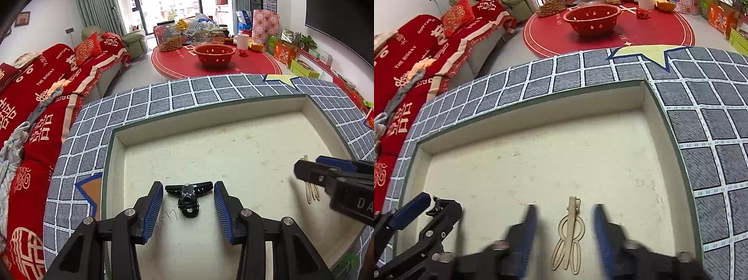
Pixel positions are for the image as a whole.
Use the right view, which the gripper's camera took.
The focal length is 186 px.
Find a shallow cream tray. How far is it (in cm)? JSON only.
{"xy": [663, 121], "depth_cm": 11.7}
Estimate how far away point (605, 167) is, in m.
0.144
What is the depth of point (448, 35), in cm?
126.9
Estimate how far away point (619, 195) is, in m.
0.132
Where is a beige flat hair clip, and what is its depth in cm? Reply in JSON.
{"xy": [570, 238], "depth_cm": 12.6}
